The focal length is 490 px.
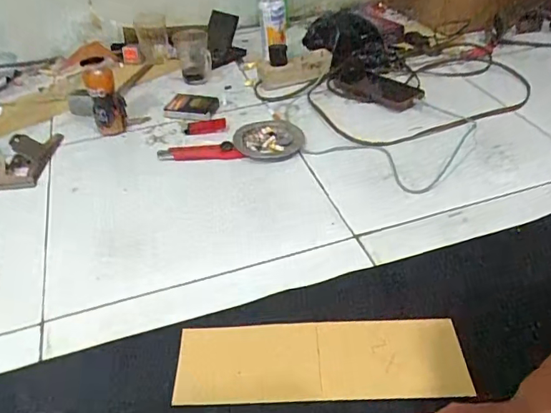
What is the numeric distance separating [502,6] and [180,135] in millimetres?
733

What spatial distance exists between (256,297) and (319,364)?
11.8 centimetres

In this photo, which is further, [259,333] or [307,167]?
[307,167]

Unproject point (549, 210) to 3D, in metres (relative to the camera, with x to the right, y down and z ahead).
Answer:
(0.367, 0.005, 0.659)

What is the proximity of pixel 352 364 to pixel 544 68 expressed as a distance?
83.3 cm

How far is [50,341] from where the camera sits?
1.770 feet

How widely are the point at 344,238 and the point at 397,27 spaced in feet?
2.133

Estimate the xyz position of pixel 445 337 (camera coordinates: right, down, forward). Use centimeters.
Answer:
(17.7, 13.6, 50.8)

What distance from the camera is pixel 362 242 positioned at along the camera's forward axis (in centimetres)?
63.4

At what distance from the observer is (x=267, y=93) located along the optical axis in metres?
0.936

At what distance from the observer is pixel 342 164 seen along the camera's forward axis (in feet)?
2.479

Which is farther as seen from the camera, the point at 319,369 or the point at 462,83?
the point at 462,83

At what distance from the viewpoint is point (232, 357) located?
50.1 cm

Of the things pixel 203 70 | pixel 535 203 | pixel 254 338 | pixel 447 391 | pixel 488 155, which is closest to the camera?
pixel 447 391

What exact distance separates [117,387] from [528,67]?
3.187 ft

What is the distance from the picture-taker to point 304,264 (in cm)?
60.5

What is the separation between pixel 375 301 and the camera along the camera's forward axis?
594 millimetres

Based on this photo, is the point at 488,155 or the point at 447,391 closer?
the point at 447,391

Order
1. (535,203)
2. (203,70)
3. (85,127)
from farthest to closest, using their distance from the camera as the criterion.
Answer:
(203,70)
(85,127)
(535,203)

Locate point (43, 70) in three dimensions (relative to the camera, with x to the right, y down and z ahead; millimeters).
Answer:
(-537, -316, 1125)

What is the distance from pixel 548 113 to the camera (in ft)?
3.425

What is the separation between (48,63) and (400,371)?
1065mm

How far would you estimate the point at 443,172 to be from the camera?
725 mm
